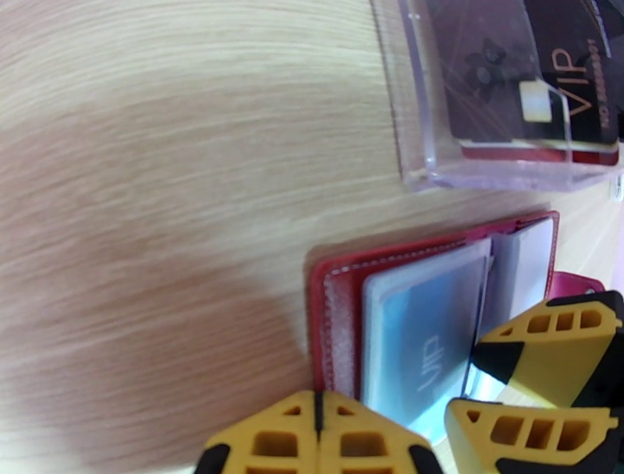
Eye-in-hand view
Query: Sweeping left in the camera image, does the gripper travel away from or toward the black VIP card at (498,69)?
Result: away from
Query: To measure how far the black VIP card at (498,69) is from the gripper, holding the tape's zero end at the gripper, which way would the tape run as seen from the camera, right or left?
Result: right
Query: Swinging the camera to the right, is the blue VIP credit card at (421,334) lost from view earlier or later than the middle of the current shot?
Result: later
